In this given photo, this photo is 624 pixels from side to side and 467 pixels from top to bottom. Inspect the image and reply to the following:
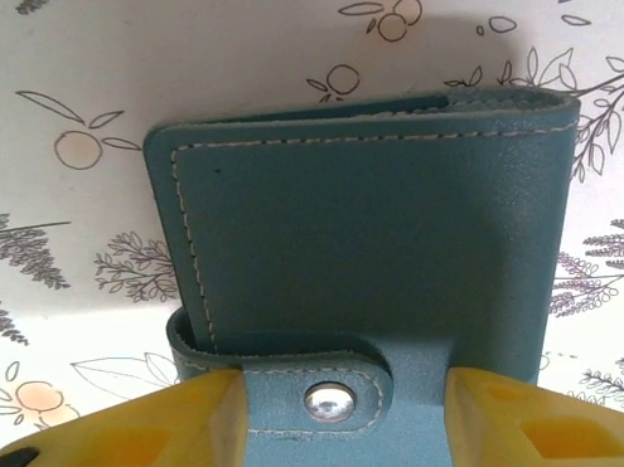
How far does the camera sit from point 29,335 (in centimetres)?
11.6

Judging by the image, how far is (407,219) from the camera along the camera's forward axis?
0.258ft

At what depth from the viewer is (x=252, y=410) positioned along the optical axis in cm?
9.5

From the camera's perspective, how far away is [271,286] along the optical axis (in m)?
0.09

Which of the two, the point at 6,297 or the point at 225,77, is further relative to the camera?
the point at 6,297

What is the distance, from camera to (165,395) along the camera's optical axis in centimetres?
8.1

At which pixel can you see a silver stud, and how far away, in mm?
(330, 400), 91 mm

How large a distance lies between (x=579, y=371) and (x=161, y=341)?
0.11m

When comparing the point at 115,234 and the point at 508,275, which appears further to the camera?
the point at 115,234

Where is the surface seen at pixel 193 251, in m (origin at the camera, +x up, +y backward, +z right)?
(-0.003, -0.086, -0.020)

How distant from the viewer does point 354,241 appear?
0.268 ft

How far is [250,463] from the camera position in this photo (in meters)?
0.11

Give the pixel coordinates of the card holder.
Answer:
(372, 223)

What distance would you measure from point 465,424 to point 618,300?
2.59 inches

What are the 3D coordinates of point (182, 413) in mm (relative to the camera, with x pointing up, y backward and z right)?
(-27, -75, -19)

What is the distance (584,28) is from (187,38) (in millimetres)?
73

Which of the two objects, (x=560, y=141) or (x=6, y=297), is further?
(x=6, y=297)

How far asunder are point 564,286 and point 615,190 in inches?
1.02

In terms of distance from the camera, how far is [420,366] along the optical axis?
0.304 feet
